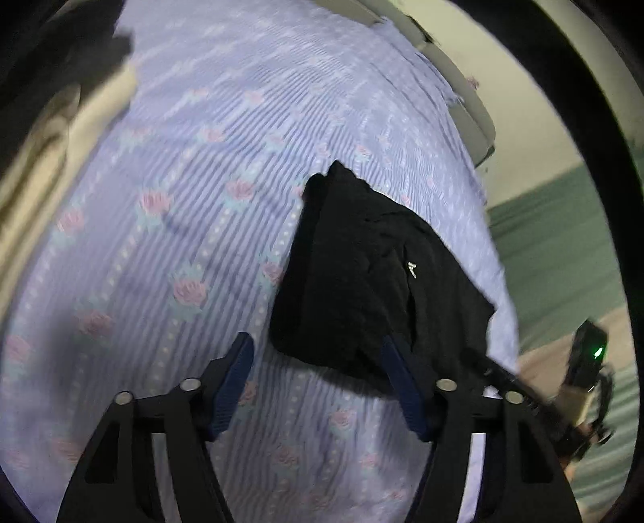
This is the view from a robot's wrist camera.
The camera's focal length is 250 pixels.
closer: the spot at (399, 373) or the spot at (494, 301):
The spot at (399, 373).
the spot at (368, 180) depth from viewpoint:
27.9 cm.
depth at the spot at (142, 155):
12.8 cm.
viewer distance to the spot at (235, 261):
16.1 cm.
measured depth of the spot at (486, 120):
120.5 cm.
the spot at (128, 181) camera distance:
12.0 cm.
